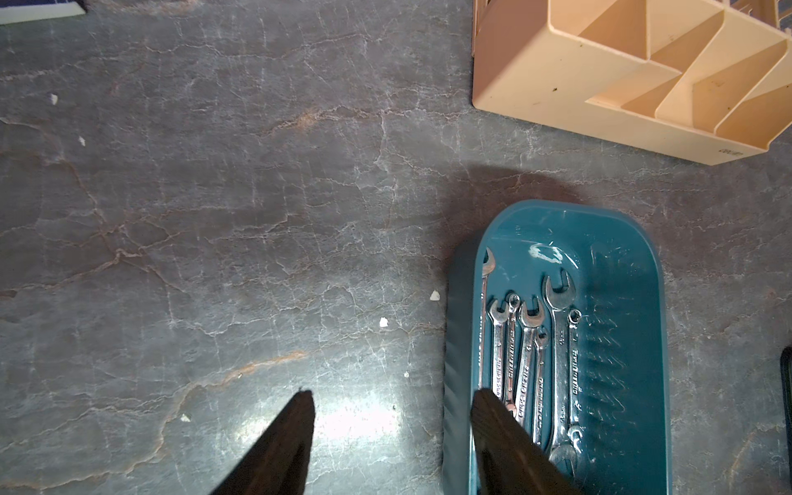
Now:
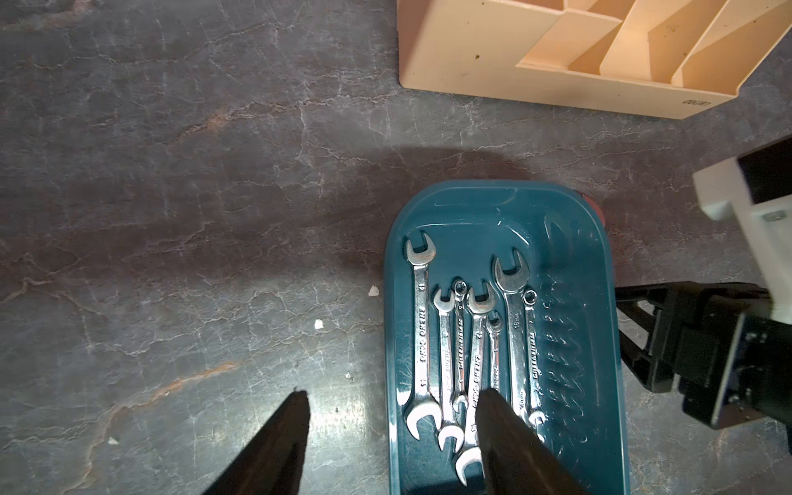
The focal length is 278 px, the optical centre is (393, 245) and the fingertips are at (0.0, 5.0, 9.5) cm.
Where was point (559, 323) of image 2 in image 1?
[601, 343]
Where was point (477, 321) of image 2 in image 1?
[527, 334]
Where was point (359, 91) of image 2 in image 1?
[434, 106]
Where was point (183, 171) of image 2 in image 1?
[272, 163]
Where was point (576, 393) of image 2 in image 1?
[616, 410]
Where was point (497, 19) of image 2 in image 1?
[588, 60]
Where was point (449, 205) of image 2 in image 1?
[517, 222]
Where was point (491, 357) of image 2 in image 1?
[536, 370]
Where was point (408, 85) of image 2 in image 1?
[480, 106]
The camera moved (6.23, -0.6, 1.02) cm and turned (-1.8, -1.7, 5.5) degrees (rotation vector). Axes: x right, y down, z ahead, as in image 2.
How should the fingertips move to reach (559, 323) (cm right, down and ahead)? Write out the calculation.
In image 1: (601, 343)
Lens distortion: small
Without the rotation = (601, 343) rotated by (1.8, 1.7, -5.5) degrees = (620, 315)
Parallax in x = 620 - 559 = 61 px
Pixels from centre = 620 - 393 = 227 px
Depth = (focal length * move right - pixels from centre * move ahead) / parallax = (278 * 6.23 - 227 * 1.02) / 61 = (1731.94 - 231.54) / 61 = 1500.4 / 61 = 24.6 cm
Right of the camera ~ 14.7 cm
Down from the camera ~ 6.5 cm
Offset = (right, down, depth) - fingertips = (14.7, 6.5, 24.6) - (0.0, 5.0, 9.5) = (14.7, 1.5, 15.1) cm
Between the fingers? no
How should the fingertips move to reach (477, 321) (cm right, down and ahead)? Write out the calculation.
In image 1: (527, 334)
Lens distortion: small
Without the rotation = (527, 334) rotated by (1.8, 1.7, -5.5) degrees = (544, 312)
Parallax in x = 544 - 477 = 67 px
Pixels from centre = 544 - 393 = 151 px
Depth = (focal length * move right - pixels from centre * move ahead) / parallax = (278 * 6.23 - 151 * 1.02) / 67 = (1731.94 - 154.02) / 67 = 1577.92 / 67 = 23.6 cm
Right of the camera ~ 7.1 cm
Down from the camera ~ 6.0 cm
Offset = (right, down, depth) - fingertips = (7.1, 6.0, 23.6) - (0.0, 5.0, 9.5) = (7.1, 1.0, 14.1) cm
Between the fingers? no
